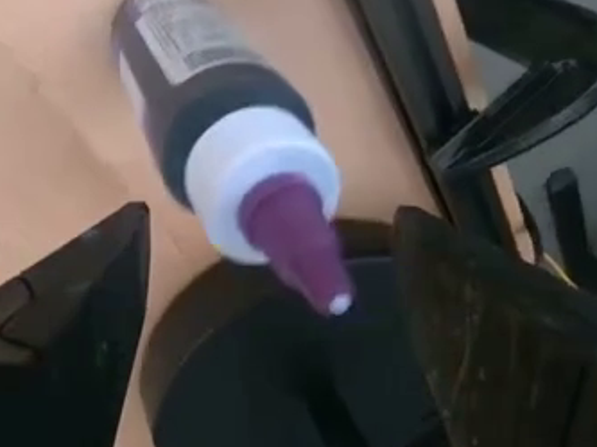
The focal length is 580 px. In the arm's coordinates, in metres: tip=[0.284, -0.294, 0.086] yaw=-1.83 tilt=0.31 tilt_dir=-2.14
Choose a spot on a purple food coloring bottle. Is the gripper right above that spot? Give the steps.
Purple food coloring bottle: at (219, 135)
Spot straight below the gripper: (275, 241)
Error right in the picture ≈ -0.008 m
Error up in the picture ≈ 0.020 m
Picture right, in the arm's axes = (cos(yaw), sin(yaw)) = (cos(-1.83), sin(-1.83)) = (-0.256, -0.967)
Picture up, in the arm's axes = (-sin(yaw), cos(yaw)) = (0.967, -0.256)
Move = error right × picture right + error up × picture up = -0.008 × (-0.256, -0.967) + 0.020 × (0.967, -0.256) = (0.021, 0.003) m
Goal = tip + move = (0.284, -0.294) + (0.021, 0.003) = (0.305, -0.291) m
Length of the move = √(0.021² + 0.003²) = 0.021 m
Lined up (within 0.02 m)? 0.021 ≥ 0.02, so no
